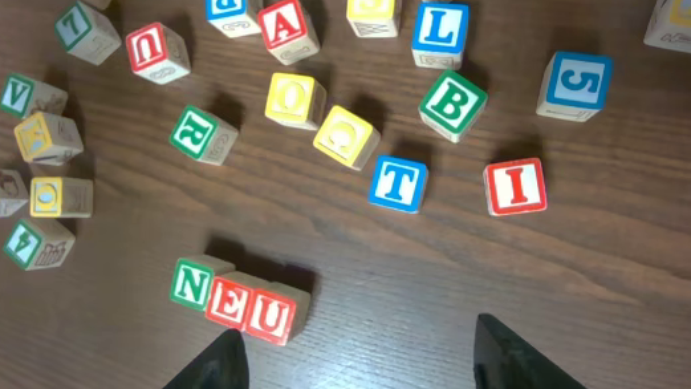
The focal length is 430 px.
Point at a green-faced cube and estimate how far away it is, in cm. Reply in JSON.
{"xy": [455, 98], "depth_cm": 25.3}
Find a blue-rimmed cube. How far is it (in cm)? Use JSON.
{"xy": [577, 77], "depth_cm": 23.7}
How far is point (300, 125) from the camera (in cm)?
29.5
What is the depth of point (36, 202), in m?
0.326
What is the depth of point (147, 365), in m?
0.332
